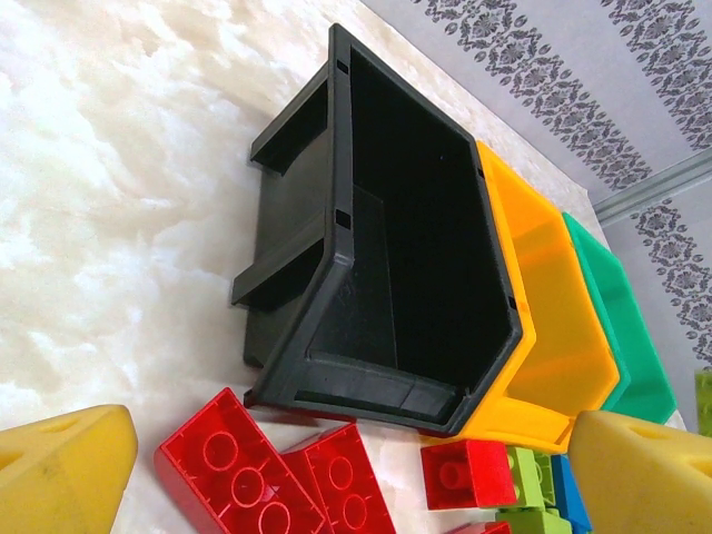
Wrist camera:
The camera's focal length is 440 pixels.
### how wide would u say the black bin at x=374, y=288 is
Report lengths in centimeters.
Looks like 13.0 cm.

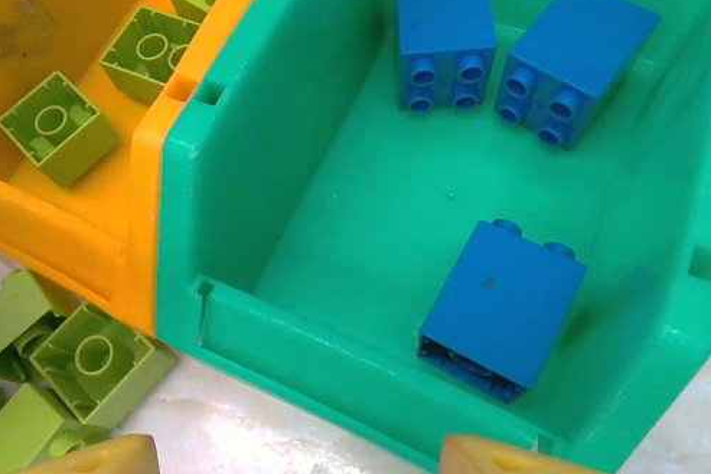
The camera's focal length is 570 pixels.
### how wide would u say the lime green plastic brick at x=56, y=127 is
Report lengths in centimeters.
Looks like 3.6 cm.

